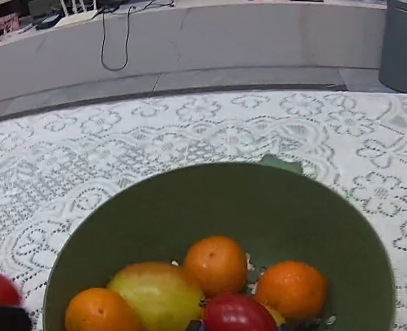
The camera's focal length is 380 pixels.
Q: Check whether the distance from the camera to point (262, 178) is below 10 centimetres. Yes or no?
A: no
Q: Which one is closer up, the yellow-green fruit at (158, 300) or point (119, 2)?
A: the yellow-green fruit at (158, 300)
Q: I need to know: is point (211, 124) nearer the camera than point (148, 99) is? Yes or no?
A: yes
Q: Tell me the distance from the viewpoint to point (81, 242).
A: 24.1 centimetres
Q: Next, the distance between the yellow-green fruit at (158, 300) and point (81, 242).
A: 6.5 centimetres
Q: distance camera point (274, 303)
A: 23.0 centimetres
